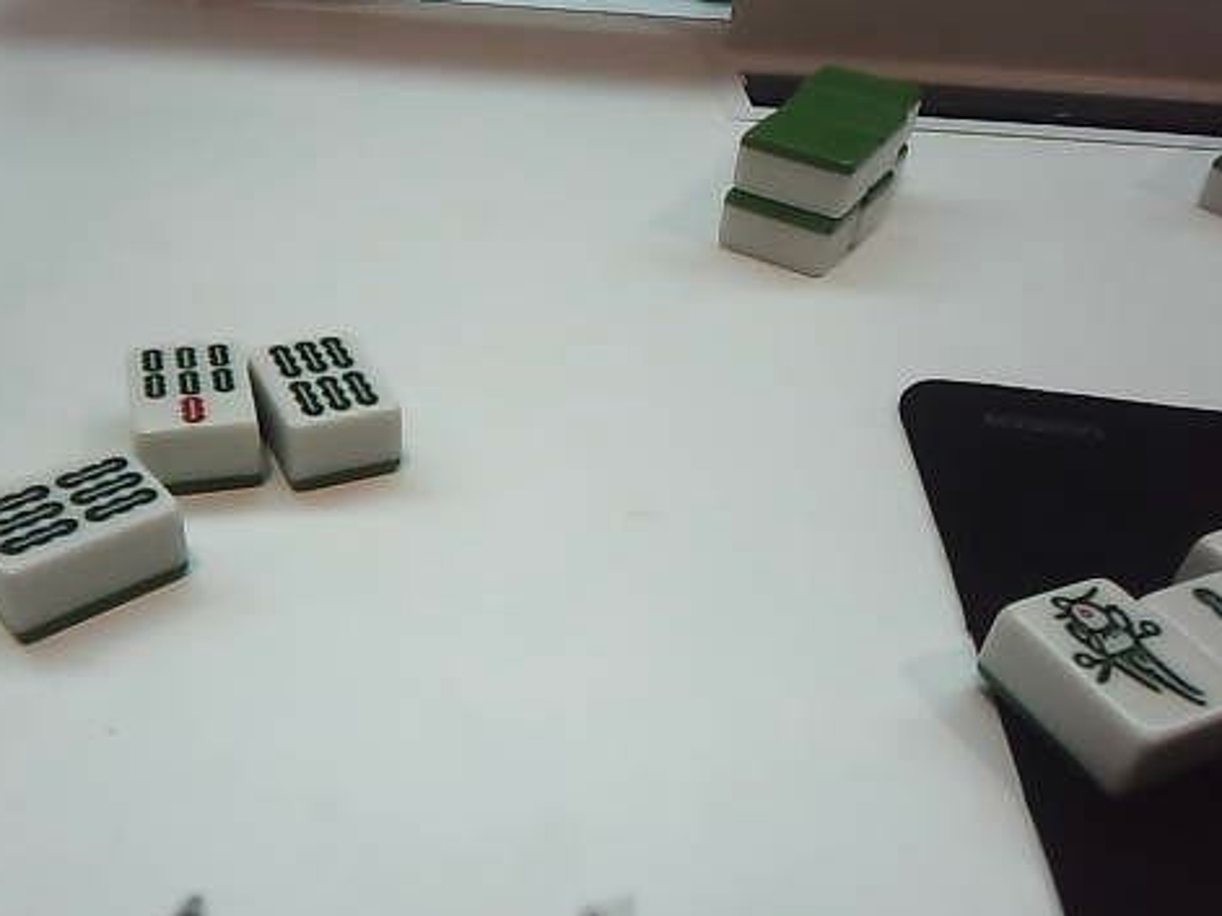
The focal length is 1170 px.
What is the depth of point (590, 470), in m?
0.35
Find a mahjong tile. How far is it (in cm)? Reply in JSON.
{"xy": [76, 541], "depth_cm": 28.2}
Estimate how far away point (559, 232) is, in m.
0.48
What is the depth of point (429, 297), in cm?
43.3
